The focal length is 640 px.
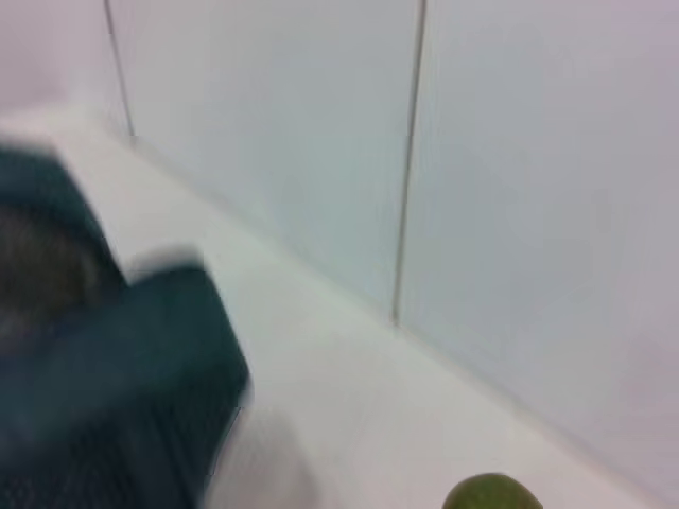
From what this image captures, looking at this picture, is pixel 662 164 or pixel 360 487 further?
pixel 360 487

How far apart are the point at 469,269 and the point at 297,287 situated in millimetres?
142

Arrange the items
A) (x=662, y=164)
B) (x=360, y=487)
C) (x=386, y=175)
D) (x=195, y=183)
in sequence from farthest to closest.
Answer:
(x=195, y=183), (x=386, y=175), (x=360, y=487), (x=662, y=164)

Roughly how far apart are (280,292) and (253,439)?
0.140 meters

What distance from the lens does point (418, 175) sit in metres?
0.443

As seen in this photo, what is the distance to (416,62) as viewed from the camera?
1.329ft

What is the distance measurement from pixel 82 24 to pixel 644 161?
0.605 m

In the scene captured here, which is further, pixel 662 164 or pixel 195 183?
pixel 195 183

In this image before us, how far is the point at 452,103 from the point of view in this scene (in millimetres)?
401

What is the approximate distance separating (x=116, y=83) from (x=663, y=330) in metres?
0.590

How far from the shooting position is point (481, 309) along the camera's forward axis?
0.456 m

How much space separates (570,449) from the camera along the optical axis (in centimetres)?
41.3

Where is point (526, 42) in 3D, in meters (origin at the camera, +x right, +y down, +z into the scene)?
(0.097, -0.116, 0.351)

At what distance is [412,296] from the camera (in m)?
0.498

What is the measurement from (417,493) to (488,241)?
16.5 cm

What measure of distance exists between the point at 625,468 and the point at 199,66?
457 mm

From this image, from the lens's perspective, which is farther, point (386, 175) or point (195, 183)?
point (195, 183)

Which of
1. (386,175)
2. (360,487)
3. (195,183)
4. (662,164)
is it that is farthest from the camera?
(195,183)

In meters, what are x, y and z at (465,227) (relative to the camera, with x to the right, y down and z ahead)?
(0.080, -0.020, 0.435)

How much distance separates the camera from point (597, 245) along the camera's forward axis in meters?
0.370

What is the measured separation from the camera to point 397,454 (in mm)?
403

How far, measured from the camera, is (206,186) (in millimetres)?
620

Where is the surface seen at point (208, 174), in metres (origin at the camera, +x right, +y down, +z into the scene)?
(-0.136, -0.082, 0.633)
